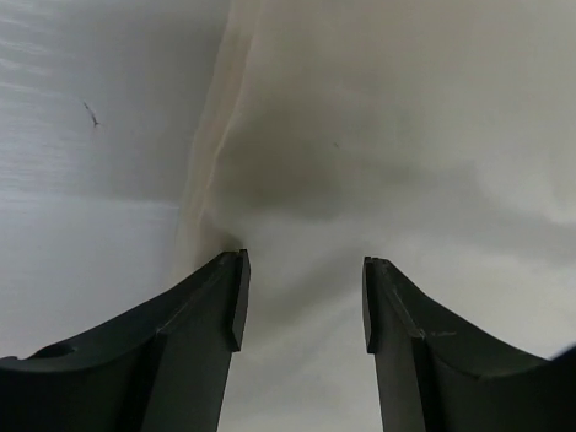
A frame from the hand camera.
Need to know if the surface at (501, 117) is further from the camera than the surface at (275, 350). True or false?
false
How far away from the viewer does the surface at (354, 341) sit? Give it in m.
roughly 0.207m
Say whether the cloth at (482, 98) is located less than 0.066m from the camera that shot this. True or false?
false
What depth would a depth sensor at the camera report for the surface at (380, 118)? Give it in m.
roughly 0.152m
